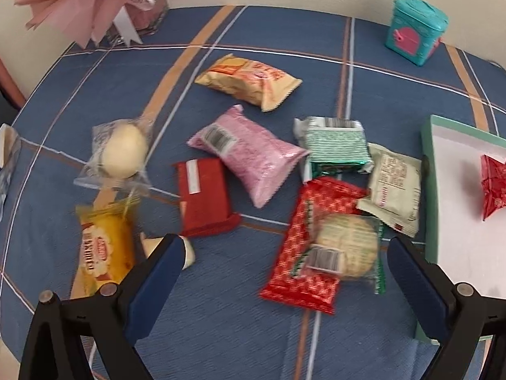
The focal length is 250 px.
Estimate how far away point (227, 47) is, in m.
0.330
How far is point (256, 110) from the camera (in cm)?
27.2
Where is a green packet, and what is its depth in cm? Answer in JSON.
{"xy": [336, 142], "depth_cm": 22.6}
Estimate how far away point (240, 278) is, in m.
0.190
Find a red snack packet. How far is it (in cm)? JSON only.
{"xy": [314, 292], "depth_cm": 17.6}
